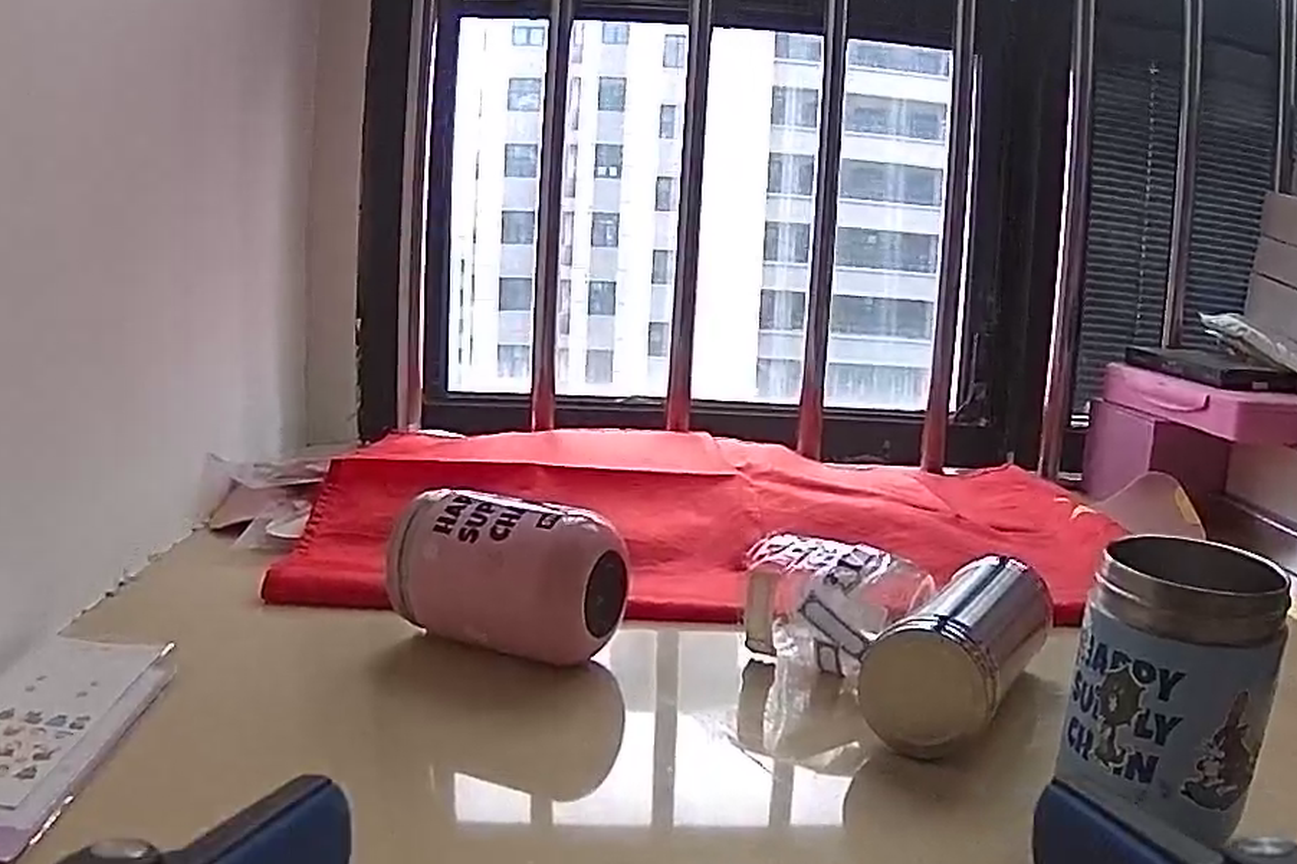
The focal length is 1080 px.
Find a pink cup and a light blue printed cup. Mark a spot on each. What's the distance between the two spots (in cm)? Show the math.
Pink cup: pixel (508, 575), depth: about 52.0 cm
Light blue printed cup: pixel (1176, 686), depth: about 34.5 cm
Gap in the image plane: about 26.0 cm
Depth gap = 52.0 - 34.5 = 17.5 cm
Distance = sqrt(gap in the image plane^2 + depth gap^2) = sqrt(26.0^2 + 17.5^2) = 31.3 cm
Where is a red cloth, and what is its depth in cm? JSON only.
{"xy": [702, 518], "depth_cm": 75.0}
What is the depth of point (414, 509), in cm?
55.5
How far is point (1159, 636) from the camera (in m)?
0.348
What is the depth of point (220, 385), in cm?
80.5
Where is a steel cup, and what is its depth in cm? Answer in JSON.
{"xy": [954, 657], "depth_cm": 44.7}
